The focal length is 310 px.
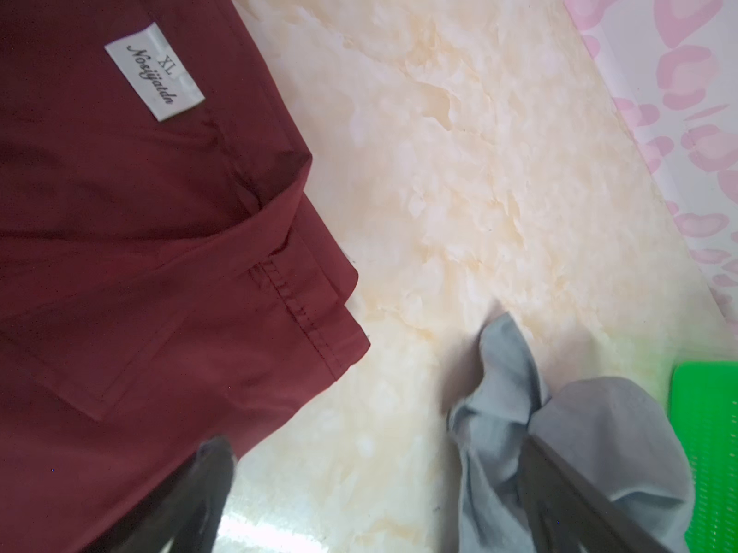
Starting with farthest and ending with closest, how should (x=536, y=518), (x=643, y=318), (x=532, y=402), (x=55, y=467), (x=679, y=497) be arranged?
(x=643, y=318) > (x=532, y=402) > (x=679, y=497) > (x=55, y=467) > (x=536, y=518)

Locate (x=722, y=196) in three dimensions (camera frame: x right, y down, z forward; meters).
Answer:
(0.505, -0.107, 0.435)

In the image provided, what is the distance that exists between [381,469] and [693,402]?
1.582ft

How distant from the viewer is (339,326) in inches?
6.78

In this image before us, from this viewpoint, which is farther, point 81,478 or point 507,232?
point 507,232

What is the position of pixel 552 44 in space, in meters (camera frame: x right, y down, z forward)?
(0.191, -0.225, 0.319)

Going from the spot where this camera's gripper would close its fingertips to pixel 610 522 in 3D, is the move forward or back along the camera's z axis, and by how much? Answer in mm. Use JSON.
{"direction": "back", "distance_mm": 34}

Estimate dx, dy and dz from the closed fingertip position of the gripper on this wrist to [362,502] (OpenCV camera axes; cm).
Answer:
(-0.4, 9.3, 11.7)

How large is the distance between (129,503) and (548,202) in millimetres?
370

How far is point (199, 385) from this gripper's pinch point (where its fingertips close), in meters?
0.09

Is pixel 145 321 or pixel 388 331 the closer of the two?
pixel 145 321

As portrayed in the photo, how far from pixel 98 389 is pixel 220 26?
0.497 feet

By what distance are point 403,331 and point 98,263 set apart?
0.17 metres

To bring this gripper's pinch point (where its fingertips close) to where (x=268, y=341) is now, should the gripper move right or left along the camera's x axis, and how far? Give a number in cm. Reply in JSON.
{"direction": "left", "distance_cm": 5.2}

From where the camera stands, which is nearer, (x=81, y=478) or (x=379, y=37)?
(x=81, y=478)

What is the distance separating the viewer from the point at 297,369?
0.16m

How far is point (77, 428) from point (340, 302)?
12.0 centimetres

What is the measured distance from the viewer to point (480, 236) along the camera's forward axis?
26.6cm

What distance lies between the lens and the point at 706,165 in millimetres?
416

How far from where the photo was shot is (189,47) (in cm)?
14.0

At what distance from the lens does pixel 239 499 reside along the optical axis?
0.17m

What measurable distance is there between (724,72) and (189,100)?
0.53 m

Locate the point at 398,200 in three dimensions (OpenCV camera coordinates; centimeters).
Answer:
(2.1, -5.2, 22.7)

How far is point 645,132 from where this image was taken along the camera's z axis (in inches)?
16.55

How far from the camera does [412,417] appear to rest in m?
0.23

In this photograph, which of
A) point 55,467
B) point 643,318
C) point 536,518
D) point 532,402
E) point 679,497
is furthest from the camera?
point 643,318

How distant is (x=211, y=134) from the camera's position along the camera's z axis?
150 mm
